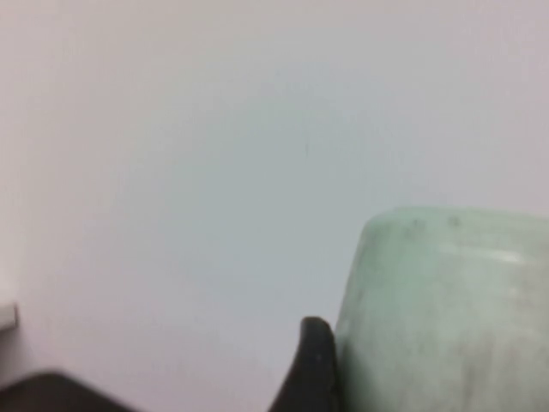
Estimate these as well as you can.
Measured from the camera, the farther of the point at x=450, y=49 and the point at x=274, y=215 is the point at x=274, y=215.
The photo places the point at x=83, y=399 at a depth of 23.2 inches.
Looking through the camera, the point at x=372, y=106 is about 14.0 inches away.
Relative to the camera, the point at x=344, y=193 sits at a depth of 14.9 inches.
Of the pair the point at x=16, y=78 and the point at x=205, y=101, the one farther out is the point at x=16, y=78.
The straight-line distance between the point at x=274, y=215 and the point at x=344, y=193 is 2.5 inches.
